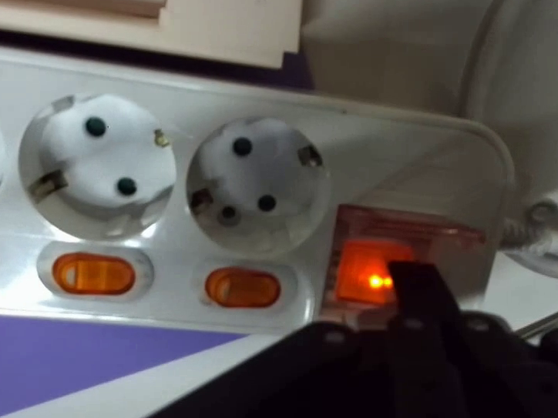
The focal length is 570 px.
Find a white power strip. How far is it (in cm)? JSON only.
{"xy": [411, 162], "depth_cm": 15.9}
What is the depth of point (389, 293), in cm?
17.3
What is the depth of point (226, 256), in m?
0.163
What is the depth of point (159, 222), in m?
0.157
